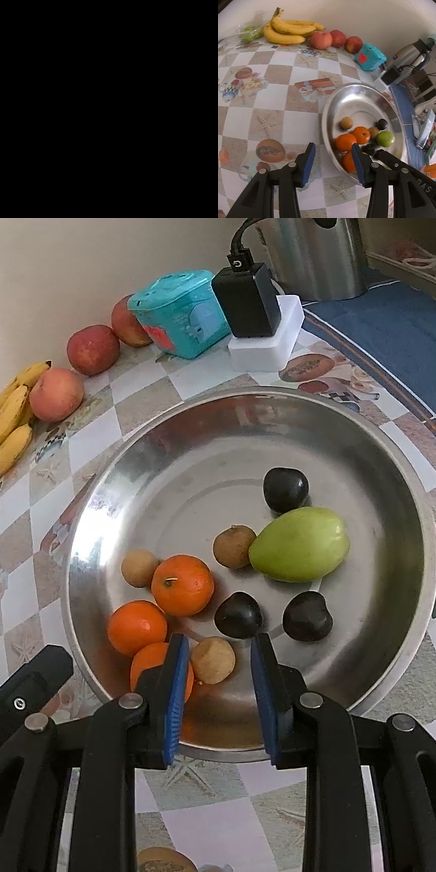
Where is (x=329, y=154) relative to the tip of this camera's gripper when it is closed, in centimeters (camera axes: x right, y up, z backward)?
(-0.4, -2.2, -1.7)

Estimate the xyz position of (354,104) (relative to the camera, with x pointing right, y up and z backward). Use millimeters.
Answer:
(66, 11, -246)

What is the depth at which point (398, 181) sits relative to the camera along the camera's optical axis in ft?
0.161

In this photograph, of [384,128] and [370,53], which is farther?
[370,53]

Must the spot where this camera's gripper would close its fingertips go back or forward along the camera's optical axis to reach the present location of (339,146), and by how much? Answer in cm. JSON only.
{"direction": "forward", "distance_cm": 3.9}

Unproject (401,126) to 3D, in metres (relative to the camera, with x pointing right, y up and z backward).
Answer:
(0.211, -0.044, -0.234)

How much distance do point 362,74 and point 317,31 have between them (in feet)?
0.775

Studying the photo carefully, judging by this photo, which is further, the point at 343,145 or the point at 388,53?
the point at 388,53

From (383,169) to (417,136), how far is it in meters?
0.415

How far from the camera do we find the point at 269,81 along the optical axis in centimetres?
20.0

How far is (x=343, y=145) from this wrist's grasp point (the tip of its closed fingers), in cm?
4.4

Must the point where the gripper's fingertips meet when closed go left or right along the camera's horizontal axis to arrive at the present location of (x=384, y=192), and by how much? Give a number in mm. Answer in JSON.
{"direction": "right", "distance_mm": 28}

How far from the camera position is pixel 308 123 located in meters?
0.189

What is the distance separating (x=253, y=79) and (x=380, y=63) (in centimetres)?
39.5

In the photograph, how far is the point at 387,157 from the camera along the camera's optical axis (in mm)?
125

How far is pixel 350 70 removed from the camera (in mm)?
311

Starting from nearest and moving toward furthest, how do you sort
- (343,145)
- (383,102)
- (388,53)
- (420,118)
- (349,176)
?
1. (349,176)
2. (343,145)
3. (383,102)
4. (420,118)
5. (388,53)

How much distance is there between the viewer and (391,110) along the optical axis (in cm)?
25.5

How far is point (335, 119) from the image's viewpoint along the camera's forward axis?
0.208 m

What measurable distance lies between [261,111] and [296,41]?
0.806 ft

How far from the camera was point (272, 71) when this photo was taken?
0.700 ft

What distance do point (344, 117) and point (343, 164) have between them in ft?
0.296

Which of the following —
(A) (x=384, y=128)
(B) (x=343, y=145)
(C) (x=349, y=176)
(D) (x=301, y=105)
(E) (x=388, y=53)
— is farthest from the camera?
(E) (x=388, y=53)

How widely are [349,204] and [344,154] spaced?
111 mm

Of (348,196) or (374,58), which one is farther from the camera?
(374,58)

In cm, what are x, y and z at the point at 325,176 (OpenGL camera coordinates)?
(-0.4, -11.8, -15.2)

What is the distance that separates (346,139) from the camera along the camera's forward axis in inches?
6.53
